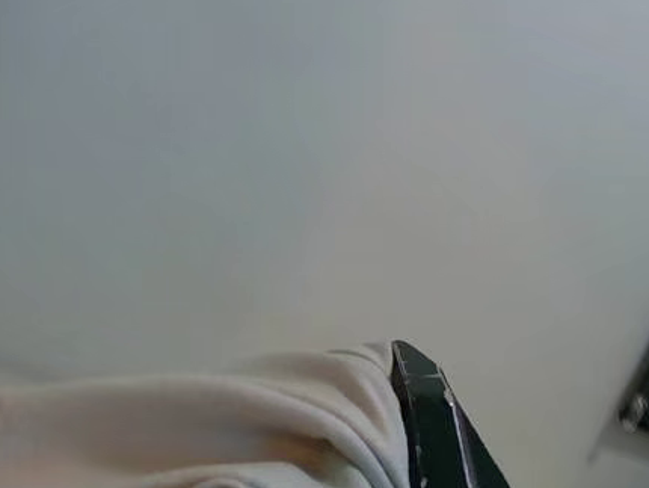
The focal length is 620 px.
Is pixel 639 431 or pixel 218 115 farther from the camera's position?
pixel 639 431

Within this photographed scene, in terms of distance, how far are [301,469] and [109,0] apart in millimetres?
913

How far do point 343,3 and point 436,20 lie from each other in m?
0.145

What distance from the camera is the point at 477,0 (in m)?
0.945

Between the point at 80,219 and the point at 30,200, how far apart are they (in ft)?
0.226

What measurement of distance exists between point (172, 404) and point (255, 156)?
33.63 inches

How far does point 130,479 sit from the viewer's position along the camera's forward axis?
0.218 feet

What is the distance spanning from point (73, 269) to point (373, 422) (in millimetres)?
878

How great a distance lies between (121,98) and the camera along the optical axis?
86.9 cm

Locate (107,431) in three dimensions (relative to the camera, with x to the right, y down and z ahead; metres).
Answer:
(-0.025, 0.022, 0.072)

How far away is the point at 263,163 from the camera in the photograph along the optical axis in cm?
91.6

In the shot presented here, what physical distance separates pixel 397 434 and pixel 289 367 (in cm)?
1.6

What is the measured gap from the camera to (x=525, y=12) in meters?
0.969

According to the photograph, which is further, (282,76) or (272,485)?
(282,76)

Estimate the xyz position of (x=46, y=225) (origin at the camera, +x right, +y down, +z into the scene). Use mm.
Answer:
(-385, -24, 864)

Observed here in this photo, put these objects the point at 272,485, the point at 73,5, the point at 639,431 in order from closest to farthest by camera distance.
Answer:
the point at 272,485 < the point at 73,5 < the point at 639,431

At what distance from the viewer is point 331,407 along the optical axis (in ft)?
0.240

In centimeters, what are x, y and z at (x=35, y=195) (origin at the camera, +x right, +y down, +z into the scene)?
(-39.6, -6.5, 86.0)

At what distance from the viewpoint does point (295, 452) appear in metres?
0.069

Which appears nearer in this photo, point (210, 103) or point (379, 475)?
point (379, 475)

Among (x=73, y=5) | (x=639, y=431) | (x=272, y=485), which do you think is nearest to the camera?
(x=272, y=485)

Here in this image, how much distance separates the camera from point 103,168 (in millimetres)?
872

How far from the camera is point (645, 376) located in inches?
45.37
